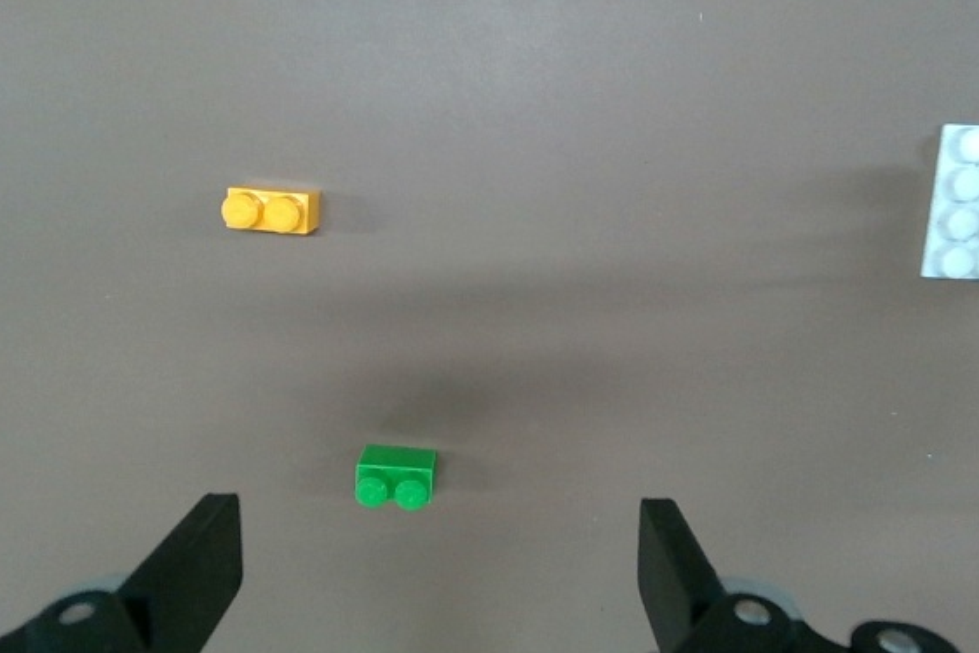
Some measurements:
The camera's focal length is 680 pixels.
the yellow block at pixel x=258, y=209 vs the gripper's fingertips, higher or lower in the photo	higher
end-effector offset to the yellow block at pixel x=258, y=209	162 mm to the left, then 67 mm up, then 351 mm forward
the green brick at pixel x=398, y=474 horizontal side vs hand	left
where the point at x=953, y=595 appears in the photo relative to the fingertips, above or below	below
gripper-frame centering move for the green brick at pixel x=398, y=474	64 mm to the left, then 153 mm down
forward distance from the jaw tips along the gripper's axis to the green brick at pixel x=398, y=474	383 mm
